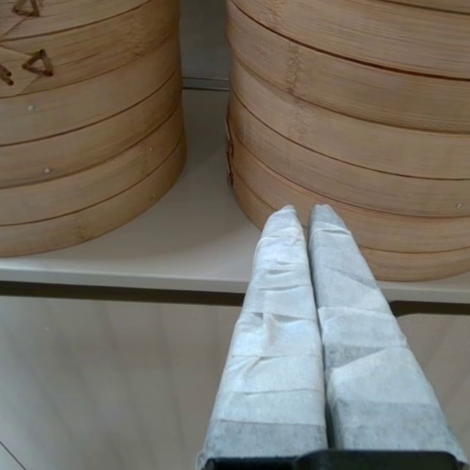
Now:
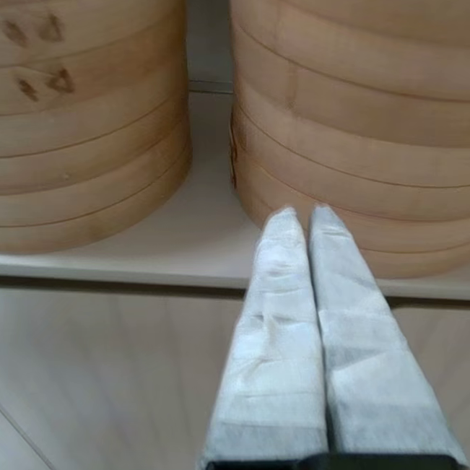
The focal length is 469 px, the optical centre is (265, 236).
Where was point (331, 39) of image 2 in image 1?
[335, 12]
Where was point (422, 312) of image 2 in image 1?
[434, 318]
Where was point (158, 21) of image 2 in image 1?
[147, 2]
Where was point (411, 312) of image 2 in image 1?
[421, 318]
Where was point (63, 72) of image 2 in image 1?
[41, 53]
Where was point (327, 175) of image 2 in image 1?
[331, 166]
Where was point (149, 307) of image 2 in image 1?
[137, 313]
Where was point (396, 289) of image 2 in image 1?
[405, 293]
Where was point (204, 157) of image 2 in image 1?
[198, 153]
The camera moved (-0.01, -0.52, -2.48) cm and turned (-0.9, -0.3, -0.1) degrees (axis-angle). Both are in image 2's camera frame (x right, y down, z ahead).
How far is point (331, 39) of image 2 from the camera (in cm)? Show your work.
Same point in image 1: (335, 12)
Lens distortion: small
With the camera's turn undone = (335, 12) rotated by (0.9, 0.3, 0.1) degrees = (338, 3)
Shift in y = 3 - 39 = -36 px
Pixels from centre = 3 - 236 = -233 px
Depth = (focal length * move down - pixels from centre * move ahead) / shift = (469 * (-0.52) - (-233) * (-2.48)) / (-36) = (-243.88 - 577.84) / (-36) = -821.72 / (-36) = 22.8 cm
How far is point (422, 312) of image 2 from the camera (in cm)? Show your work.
Same point in image 1: (434, 318)
Lens distortion: small
With the camera's turn undone = (434, 318) rotated by (0.9, 0.3, 0.1) degrees = (436, 311)
Shift in x = 436 - 422 = 14 px
Pixels from centre = 436 - 265 = 171 px
Depth = (focal length * move right - pixels from centre * move ahead) / shift = (469 * (-0.01) - 171 * (-2.48)) / 14 = (-4.69 - (-424.08)) / 14 = 419.39 / 14 = 30.0 cm
